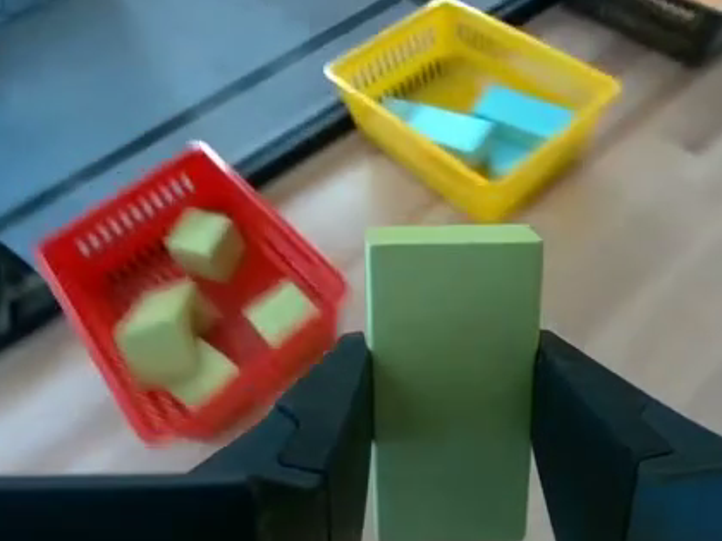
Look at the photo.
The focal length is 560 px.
Q1. Distance from camera to the spot at pixel [131, 72]: does it exceed 340 centimetres?
A1. No

Q2. What's the camera's distance to the spot at pixel [559, 255]?
A2. 32.4 centimetres

Q3. I'd like to know the distance between the spot at pixel [131, 72] and the light yellow-green rectangular block seen at [454, 380].
A3. 229.8 centimetres

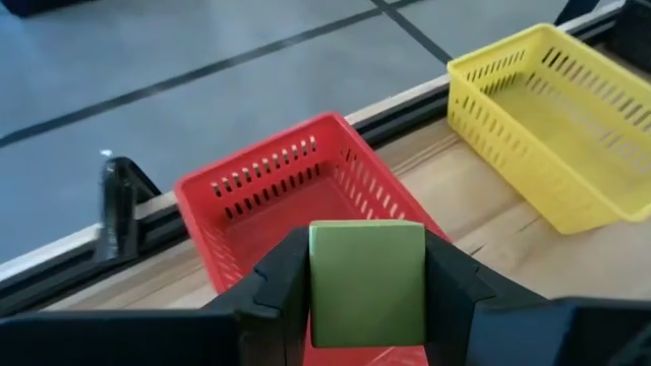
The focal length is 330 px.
Q4. Distance from camera to the red bin seen at [286, 188]: does it exceed 33 centimetres?
A4. No

Q5. What's the camera's distance to the light yellow-green block seen at [366, 285]?
A5. 8.3 centimetres

Q6. I'd like to know the distance between the red bin seen at [286, 188] and the light yellow-green block seen at [366, 285].
A6. 16.4 centimetres

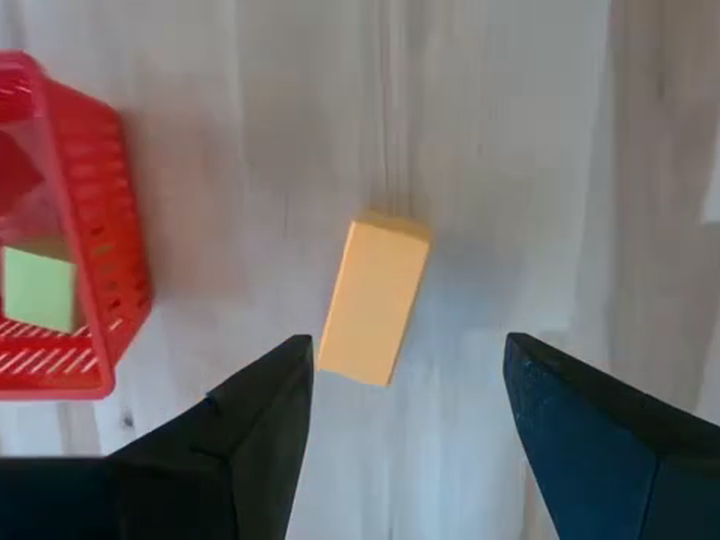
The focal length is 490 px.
Q7. Distance from camera to the orange bar seen at [374, 300]: does it exceed 9.6 centimetres?
A7. Yes

Q8. What's the camera's distance to the spot at pixel [71, 438]?
A8. 25.1 centimetres

Q9. I'd like to know the distance between the orange bar seen at [374, 300] and the spot at pixel [218, 303].
A9. 8.0 centimetres

